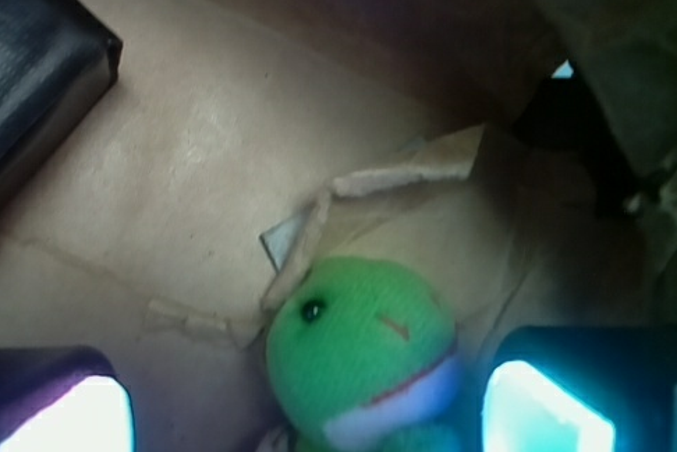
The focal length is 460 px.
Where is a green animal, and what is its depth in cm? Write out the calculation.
Pixel: (360, 346)
Opposite edges: (285, 411), (455, 392)
Apparent size = √((455 - 285)² + (411 - 392)²) = 171 px
True size ≈ 2.7 cm
Depth = focal length × true size / apparent size = 460 × 2.7 / 171 = 7.3 cm
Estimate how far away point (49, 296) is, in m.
0.087
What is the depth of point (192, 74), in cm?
9.8
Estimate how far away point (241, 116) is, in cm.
10.1
